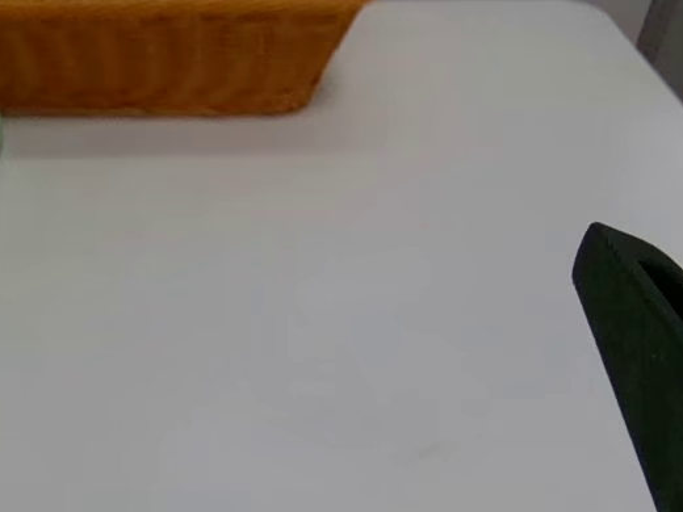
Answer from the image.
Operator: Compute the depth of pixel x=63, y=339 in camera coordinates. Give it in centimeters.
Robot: It's roughly 35.0cm from the lens.
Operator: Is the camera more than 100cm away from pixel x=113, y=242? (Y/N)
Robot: N
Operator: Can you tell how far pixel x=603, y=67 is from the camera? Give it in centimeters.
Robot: Somewhere near 59.0cm.
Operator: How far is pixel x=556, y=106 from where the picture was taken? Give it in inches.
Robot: I'd estimate 21.3in.
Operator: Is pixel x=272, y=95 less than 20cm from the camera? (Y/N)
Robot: N
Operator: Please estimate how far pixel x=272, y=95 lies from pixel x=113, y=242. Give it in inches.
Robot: roughly 5.6in
